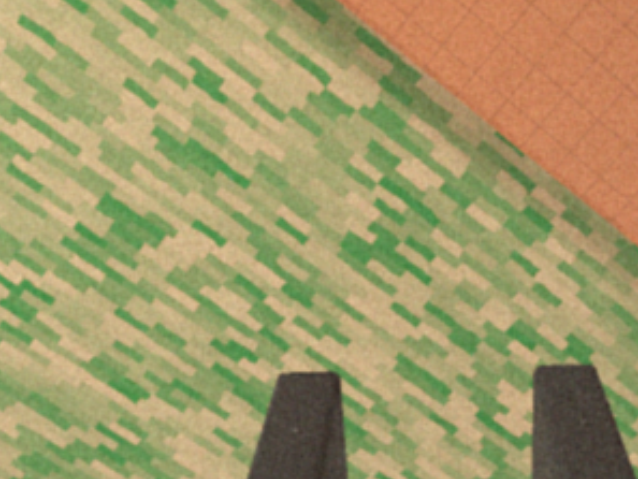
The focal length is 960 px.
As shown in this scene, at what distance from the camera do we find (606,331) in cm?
102.4

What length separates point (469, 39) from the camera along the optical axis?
0.26m

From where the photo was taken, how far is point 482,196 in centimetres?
99.1

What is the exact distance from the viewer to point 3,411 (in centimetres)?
113.7

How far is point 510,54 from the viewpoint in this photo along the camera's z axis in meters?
0.26

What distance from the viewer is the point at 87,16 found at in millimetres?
979

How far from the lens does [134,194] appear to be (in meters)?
1.03

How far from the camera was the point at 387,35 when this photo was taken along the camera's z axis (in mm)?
265

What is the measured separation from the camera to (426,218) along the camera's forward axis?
100.5 cm
